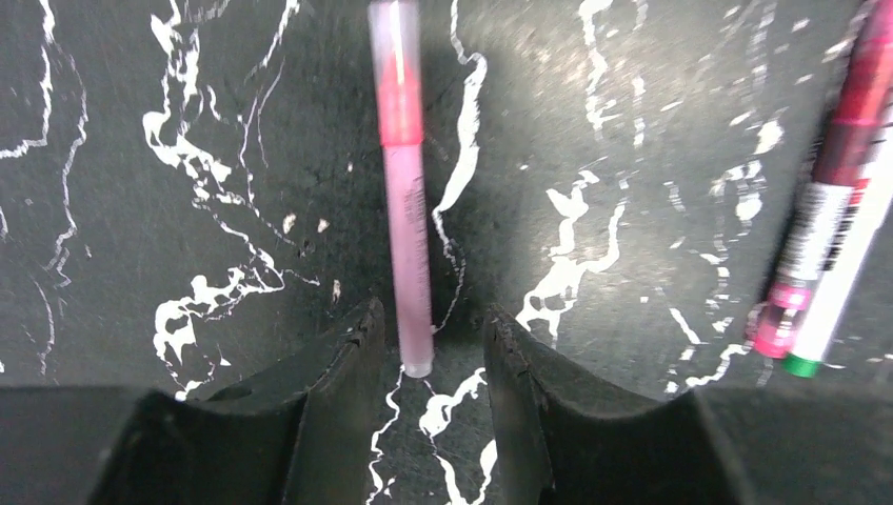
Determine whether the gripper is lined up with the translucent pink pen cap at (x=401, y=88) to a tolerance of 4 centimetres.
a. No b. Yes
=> a.
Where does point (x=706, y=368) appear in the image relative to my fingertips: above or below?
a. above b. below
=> b.
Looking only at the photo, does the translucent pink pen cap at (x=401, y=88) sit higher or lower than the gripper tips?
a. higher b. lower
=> a.
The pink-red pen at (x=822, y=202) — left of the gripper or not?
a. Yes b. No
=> b.
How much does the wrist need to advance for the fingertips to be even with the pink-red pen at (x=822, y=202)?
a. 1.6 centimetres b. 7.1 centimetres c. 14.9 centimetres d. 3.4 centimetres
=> a.
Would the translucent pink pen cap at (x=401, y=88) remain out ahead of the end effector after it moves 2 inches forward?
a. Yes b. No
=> b.
